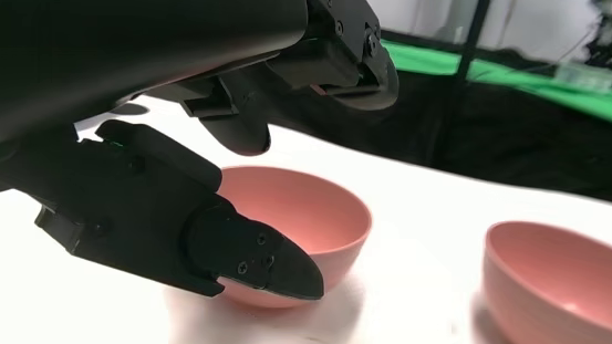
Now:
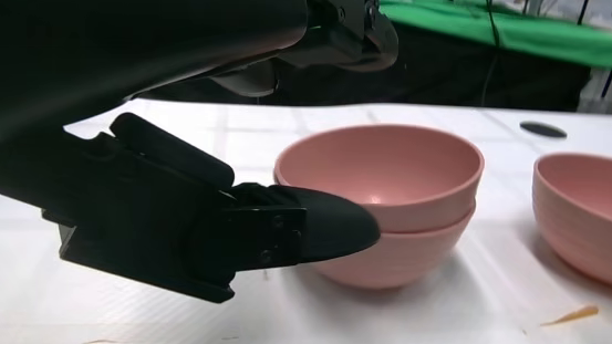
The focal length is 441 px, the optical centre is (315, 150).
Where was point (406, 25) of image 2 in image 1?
[599, 119]
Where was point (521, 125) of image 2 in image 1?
out of view
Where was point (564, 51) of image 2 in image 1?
out of view
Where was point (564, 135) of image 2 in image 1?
out of view
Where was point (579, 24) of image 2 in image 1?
out of view
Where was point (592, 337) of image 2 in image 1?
out of view
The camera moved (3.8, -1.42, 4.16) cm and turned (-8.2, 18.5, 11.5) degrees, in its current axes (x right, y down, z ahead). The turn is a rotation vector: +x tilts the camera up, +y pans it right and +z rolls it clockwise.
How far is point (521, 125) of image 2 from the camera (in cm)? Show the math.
Same point in image 1: out of view, so can't triangulate
Depth ~ 60.7 cm
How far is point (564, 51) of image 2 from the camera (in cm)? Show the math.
Same point in image 1: out of view, so can't triangulate
Depth ~ 95.6 cm
